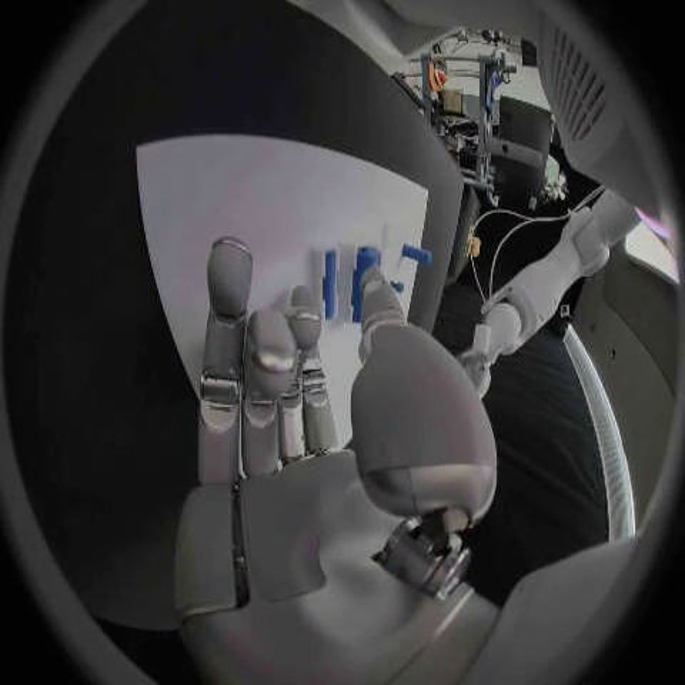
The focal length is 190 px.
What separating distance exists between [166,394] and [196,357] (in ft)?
0.10

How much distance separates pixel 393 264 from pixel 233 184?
219mm

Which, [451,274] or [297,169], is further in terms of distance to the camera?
[451,274]

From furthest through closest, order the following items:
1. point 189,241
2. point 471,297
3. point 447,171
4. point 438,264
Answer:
point 471,297 → point 438,264 → point 447,171 → point 189,241

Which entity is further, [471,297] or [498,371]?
[471,297]

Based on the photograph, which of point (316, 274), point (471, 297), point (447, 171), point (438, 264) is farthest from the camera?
point (471, 297)

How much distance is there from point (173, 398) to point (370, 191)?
22.5cm

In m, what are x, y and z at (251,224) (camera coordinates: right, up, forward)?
(-0.053, 0.059, 0.105)

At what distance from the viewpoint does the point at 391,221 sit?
22.0 cm

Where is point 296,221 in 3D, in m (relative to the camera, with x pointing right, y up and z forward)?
(-0.030, 0.070, 0.128)

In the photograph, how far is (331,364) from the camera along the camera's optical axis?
8.86 inches

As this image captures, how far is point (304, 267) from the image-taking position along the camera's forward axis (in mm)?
149

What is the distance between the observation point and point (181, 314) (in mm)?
90

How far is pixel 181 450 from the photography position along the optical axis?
0.371 ft

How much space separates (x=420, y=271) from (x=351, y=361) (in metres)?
0.25

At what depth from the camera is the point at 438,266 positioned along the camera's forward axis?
1.658 ft

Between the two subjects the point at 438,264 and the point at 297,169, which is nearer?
the point at 297,169

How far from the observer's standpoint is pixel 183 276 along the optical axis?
84 mm

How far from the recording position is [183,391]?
0.10 meters

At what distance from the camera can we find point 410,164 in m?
0.22

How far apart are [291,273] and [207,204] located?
0.07 metres

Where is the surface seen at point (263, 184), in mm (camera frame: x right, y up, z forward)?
(-46, 79, 100)

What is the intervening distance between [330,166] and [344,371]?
0.630 feet
